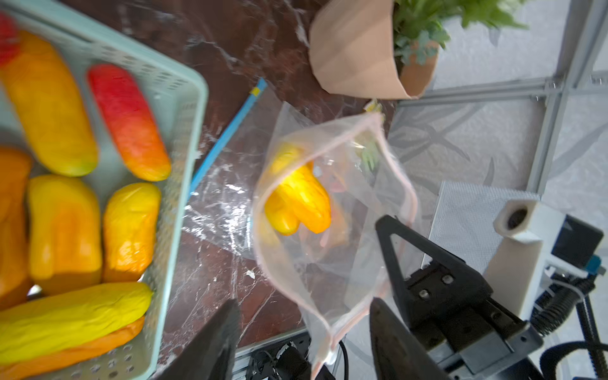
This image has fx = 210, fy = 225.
### Please tell me the depth of the spot at pixel <192, 123> as seen from the camera. Round it.
0.24 m.

### Please tell me the depth of the spot at pixel <112, 46> as seen from the camera. Round it.
0.18 m.

### Please tell me the depth of the spot at pixel <124, 206> as seen from the camera. Round it.
0.23 m.

### Please tell me the depth of the spot at pixel <436, 45> as seen from the camera. Round it.
0.39 m.

### Please tell me the depth of the spot at pixel <537, 168> as seen from the camera. Round it.
0.50 m.

